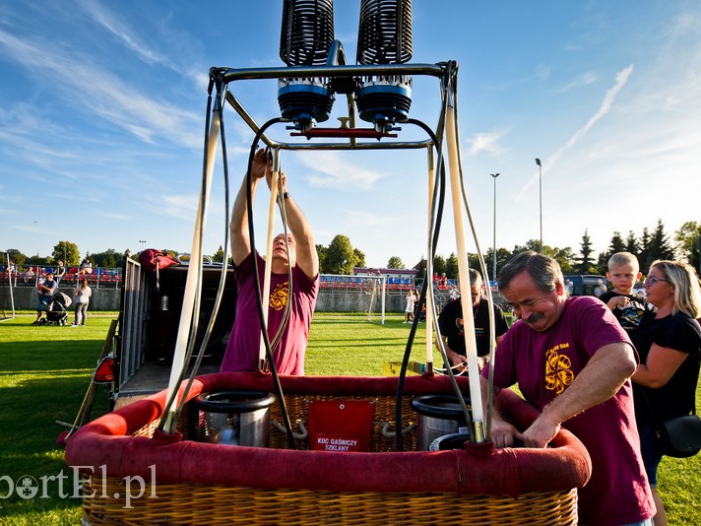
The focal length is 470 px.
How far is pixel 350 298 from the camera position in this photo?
1287 inches

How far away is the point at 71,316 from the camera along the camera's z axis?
2045 centimetres

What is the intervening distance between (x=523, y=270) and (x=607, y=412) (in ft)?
2.11

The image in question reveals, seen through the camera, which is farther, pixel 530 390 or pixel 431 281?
pixel 530 390

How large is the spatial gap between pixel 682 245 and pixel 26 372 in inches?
3172

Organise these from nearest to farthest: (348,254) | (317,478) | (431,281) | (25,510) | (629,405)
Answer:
(317,478) → (431,281) → (629,405) → (25,510) → (348,254)

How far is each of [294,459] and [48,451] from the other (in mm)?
4468

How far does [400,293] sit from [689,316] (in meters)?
32.5

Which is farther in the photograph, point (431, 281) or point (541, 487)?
point (431, 281)

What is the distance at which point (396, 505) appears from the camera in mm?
1184

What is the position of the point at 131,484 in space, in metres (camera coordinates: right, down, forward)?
(-0.57, 0.57, 1.23)

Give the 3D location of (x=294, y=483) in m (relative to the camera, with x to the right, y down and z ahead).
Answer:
(-0.14, 0.55, 1.17)

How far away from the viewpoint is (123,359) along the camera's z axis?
208 inches

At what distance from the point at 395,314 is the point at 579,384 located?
101ft

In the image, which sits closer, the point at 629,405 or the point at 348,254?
the point at 629,405

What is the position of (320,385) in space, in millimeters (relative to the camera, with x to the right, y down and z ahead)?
(-154, 631, 2419)

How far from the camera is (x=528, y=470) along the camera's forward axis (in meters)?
1.18

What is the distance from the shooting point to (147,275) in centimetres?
666

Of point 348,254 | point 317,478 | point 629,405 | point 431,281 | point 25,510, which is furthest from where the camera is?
point 348,254

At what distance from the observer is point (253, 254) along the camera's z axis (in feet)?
5.42

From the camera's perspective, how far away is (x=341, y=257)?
65036 mm

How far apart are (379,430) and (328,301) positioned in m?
29.6

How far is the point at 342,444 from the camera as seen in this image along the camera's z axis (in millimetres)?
2312
